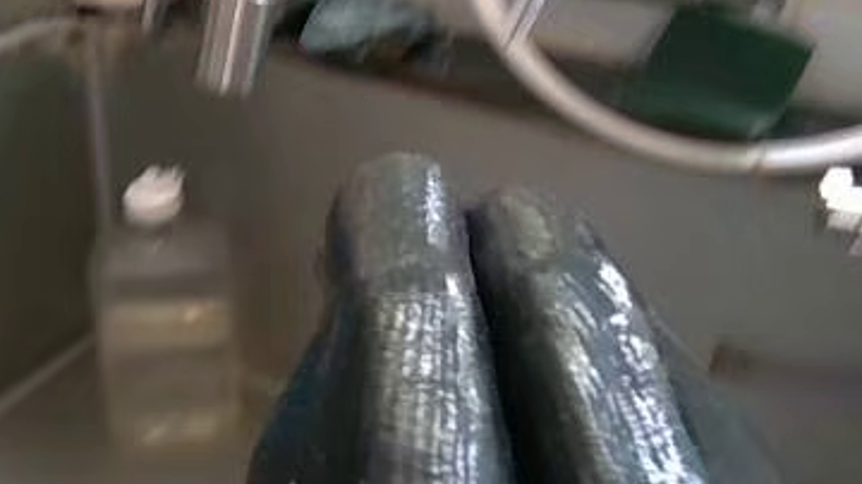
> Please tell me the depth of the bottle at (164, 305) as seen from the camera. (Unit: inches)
Approx. 20.5 in
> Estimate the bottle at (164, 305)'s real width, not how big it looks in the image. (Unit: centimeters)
Approx. 7.4 cm
